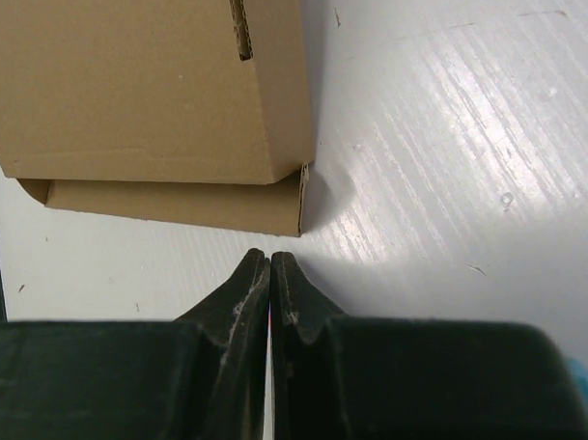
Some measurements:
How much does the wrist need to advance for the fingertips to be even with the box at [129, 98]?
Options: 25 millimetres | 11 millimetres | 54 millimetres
54 millimetres
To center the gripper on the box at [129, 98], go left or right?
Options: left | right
left
